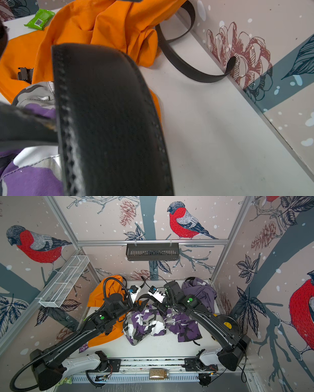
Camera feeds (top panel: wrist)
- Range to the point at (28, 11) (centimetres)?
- Close to 54.9 centimetres.
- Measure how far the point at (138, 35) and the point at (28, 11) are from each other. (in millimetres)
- The distance is about 418 millimetres.
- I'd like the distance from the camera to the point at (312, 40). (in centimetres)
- It's about 46.4 centimetres away.
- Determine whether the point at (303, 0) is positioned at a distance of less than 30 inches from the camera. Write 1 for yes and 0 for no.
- 1
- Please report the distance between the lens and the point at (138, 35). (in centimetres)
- It's 47.8 centimetres away.
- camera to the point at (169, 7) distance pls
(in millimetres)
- 451 millimetres, roughly.
